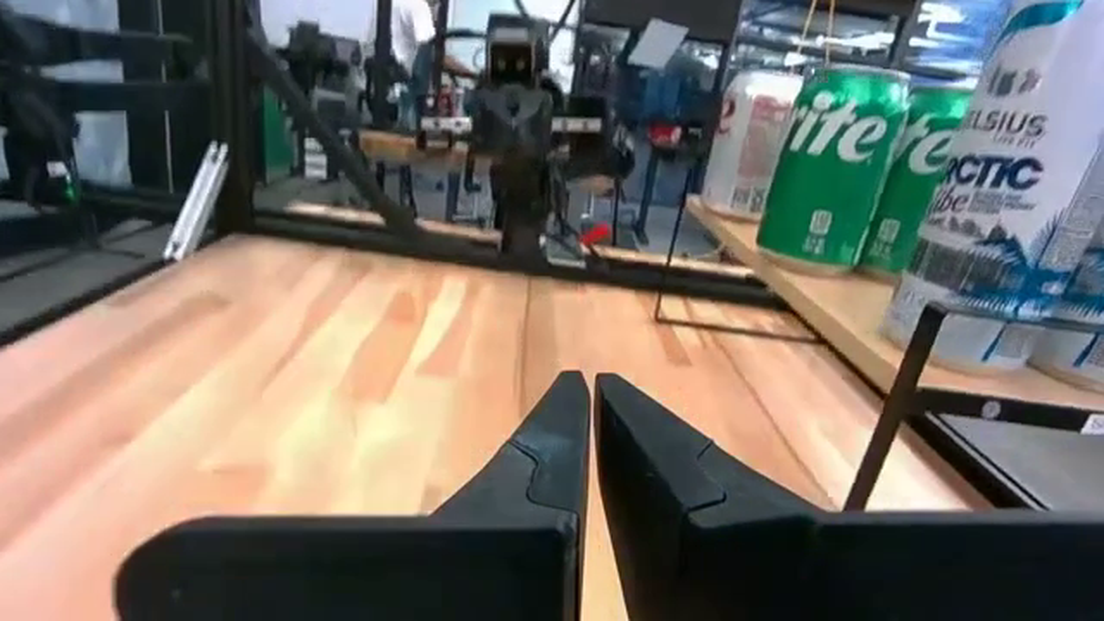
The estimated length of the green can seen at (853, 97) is 119 mm.
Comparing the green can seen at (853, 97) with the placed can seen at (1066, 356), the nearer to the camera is the placed can.
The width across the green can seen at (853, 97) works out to 60 mm.
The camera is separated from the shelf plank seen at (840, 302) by 306 mm.
